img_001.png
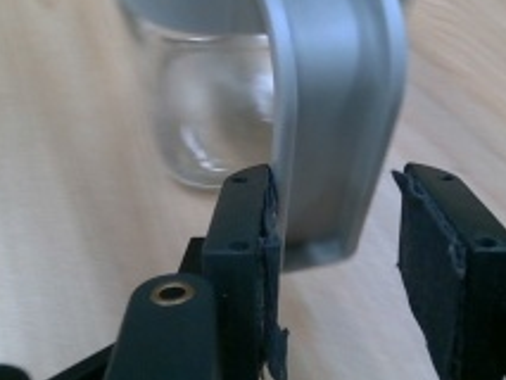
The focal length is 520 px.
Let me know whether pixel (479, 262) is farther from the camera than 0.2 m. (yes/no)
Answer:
No
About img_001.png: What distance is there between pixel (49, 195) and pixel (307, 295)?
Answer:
Roughly 0.087 m.
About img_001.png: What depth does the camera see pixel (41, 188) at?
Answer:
The depth is 0.170 m.
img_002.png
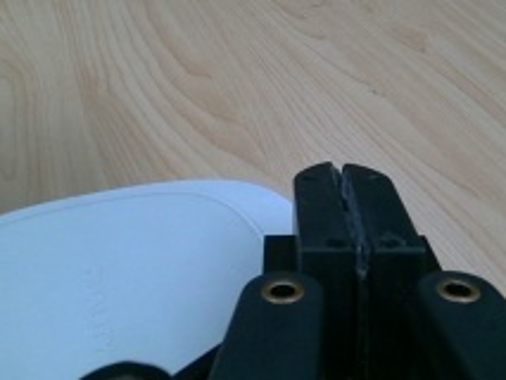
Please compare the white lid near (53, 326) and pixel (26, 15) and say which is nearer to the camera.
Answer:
The nearer one is the white lid near (53, 326).
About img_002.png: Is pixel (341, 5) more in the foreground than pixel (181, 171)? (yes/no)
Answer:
No
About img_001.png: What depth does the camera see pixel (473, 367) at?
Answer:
That's 0.074 m.
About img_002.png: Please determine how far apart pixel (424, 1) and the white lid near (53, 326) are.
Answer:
Around 0.427 m.
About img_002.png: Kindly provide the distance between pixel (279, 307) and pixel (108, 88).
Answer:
Just about 0.306 m.
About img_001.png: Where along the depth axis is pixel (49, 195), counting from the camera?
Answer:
I'd estimate 0.169 m.
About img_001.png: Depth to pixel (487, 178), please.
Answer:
It's 0.175 m away.
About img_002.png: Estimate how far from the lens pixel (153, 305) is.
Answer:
I'd estimate 0.088 m.
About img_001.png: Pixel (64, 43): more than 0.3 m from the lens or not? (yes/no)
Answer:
No
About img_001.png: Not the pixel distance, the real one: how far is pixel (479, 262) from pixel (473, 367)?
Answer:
I get 0.017 m.
